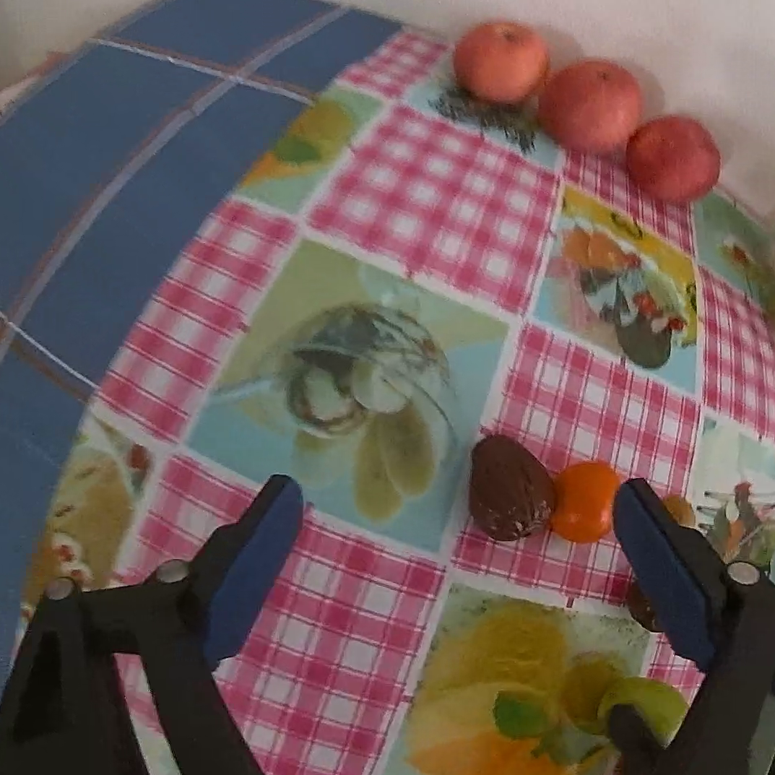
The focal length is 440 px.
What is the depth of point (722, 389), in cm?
24.5
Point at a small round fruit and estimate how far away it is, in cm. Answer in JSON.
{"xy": [502, 58], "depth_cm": 25.7}
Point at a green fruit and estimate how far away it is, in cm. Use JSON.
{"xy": [662, 707], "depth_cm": 13.2}
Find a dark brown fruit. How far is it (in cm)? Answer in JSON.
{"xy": [510, 488], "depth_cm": 16.0}
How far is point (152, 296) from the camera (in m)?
0.171
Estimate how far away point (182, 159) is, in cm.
20.3
